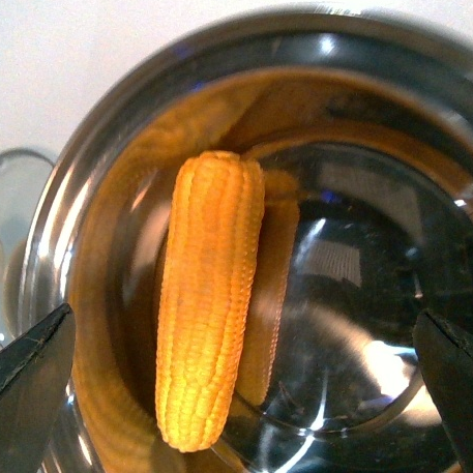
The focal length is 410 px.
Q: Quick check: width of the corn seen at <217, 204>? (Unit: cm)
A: 4.6 cm
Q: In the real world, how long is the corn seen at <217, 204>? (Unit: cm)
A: 16.0 cm
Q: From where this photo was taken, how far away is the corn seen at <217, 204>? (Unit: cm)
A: 20.5 cm
